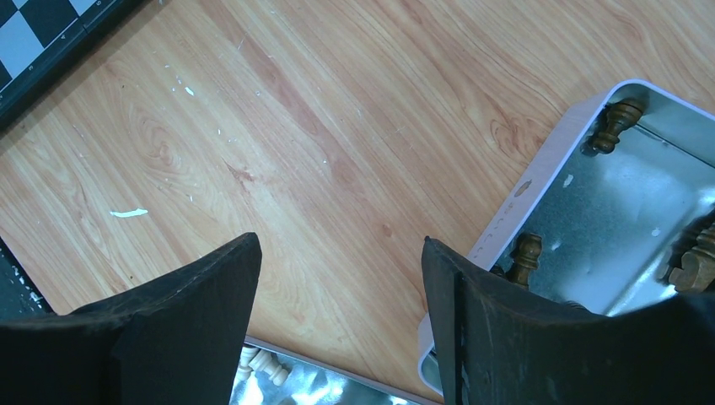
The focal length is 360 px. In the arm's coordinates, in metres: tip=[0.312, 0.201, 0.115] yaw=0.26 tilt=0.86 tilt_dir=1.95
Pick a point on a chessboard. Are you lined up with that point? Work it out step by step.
Chessboard: at (51, 29)
Going straight down, the gripper lands at: (367, 223)
Offset right in the image ~ -0.227 m
Offset up in the image ~ 0.141 m
Image right, in the arm's axes = (cos(yaw), sin(yaw)) = (cos(0.26), sin(0.26)) = (0.966, 0.257)
Image up, in the arm's axes = (-sin(yaw), cos(yaw)) = (-0.257, 0.966)
Move = offset right * image right + offset up * image up = -0.227 * (0.966, 0.257) + 0.141 * (-0.257, 0.966) = (-0.256, 0.078) m
New position = tip + move = (0.312, 0.201) + (-0.256, 0.078) = (0.056, 0.279) m
Distance to move = sqrt((-0.256)**2 + 0.078**2) = 0.268 m
Lined up (within 0.02 m)? 0.268 >= 0.02, so no
